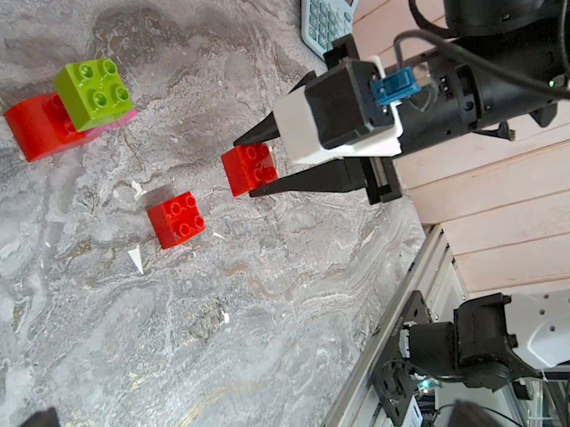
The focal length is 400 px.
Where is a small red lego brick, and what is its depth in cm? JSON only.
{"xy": [176, 218], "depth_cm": 29.9}
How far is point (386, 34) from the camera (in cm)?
71.3
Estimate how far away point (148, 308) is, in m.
0.283
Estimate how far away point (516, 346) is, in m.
0.437
